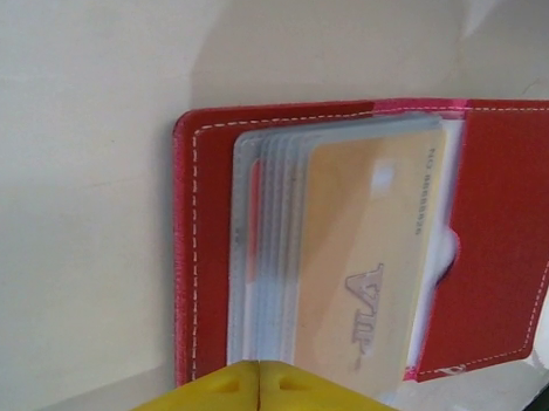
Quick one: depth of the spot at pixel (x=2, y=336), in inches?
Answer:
2.9 in
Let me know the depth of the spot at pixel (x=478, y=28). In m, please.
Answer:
0.148 m
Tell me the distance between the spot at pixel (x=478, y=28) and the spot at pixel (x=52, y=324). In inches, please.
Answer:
5.8 in
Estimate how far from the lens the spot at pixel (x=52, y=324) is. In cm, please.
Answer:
8.0 cm
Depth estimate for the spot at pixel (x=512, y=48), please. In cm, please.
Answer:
16.7 cm
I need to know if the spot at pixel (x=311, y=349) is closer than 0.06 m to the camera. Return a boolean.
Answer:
False
